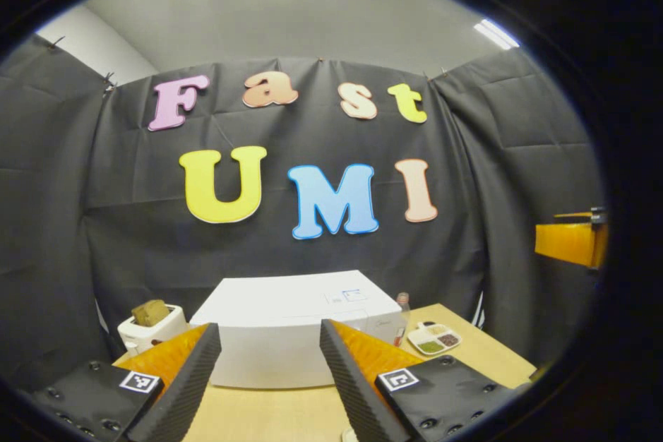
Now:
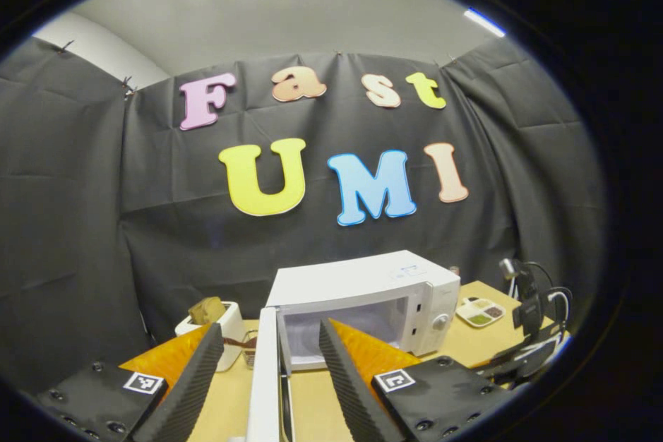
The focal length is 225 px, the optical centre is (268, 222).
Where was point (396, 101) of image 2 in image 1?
[372, 112]
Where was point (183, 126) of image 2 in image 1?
[150, 127]
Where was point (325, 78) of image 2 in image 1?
[299, 85]
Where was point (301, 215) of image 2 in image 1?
[256, 225]
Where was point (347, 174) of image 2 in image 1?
[307, 186]
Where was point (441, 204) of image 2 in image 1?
[406, 223]
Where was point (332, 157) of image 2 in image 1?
[294, 168]
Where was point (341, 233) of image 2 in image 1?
[296, 246]
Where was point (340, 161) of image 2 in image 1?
[301, 172]
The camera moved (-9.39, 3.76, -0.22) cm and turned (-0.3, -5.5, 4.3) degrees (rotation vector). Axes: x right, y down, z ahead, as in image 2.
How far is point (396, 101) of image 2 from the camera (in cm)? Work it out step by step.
Match in image 1: (372, 112)
Lens distortion: too large to triangulate
Depth by eye ≈ 84.0 cm
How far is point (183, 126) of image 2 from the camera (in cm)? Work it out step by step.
Match in image 1: (150, 127)
Lens distortion: too large to triangulate
Depth by eye ≈ 90.0 cm
